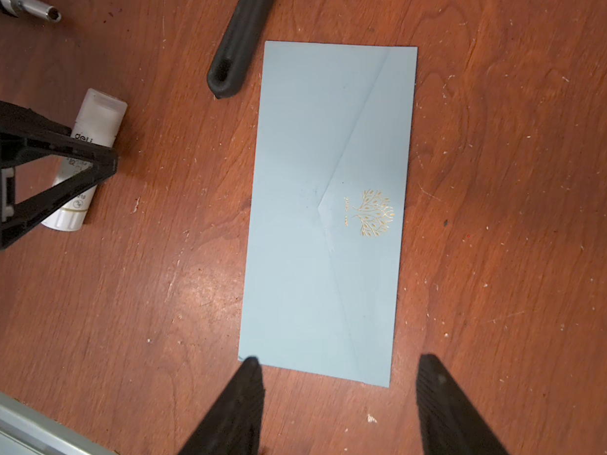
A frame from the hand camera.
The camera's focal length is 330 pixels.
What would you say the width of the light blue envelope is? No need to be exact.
11 centimeters.
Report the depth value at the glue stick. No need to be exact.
24 centimeters.
